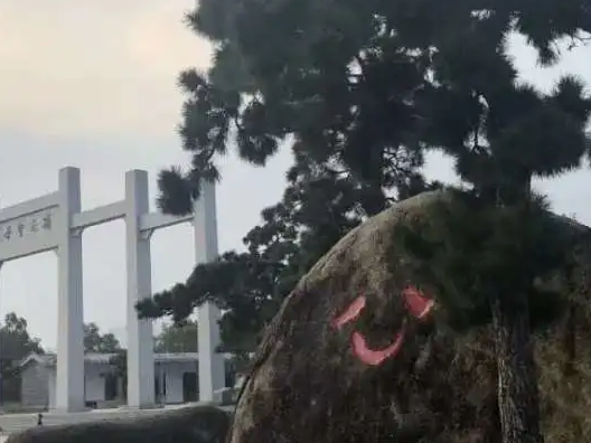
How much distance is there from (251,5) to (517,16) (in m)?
1.46

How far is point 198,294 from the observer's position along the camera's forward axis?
39.0 feet

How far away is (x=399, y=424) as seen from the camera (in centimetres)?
573

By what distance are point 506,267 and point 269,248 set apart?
799 cm

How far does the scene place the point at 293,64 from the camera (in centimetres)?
535

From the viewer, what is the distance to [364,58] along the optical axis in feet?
17.4

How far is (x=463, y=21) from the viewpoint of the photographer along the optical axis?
4.93 metres

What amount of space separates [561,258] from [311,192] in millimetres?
5079

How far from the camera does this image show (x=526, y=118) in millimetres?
4524

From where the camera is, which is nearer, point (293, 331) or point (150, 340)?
point (293, 331)

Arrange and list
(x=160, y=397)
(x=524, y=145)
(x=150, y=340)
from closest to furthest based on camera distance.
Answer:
(x=524, y=145), (x=150, y=340), (x=160, y=397)

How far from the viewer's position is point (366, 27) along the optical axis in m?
5.11

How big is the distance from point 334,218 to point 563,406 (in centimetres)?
436

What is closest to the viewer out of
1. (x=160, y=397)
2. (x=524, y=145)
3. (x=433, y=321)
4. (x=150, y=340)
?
(x=524, y=145)

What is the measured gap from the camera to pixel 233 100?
6.54 metres

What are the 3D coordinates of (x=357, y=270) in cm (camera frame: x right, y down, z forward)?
(39, 31, 626)

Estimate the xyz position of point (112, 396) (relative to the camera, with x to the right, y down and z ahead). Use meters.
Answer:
(-7.43, 7.11, 39.97)

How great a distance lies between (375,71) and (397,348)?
1669mm

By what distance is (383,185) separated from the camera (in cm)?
711

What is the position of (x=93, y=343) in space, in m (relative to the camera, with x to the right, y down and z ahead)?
(-11.48, 6.96, 55.80)

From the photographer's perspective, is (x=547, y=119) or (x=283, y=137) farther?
(x=283, y=137)

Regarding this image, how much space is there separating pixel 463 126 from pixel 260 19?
1286 millimetres

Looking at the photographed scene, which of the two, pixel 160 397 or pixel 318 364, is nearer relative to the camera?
pixel 318 364
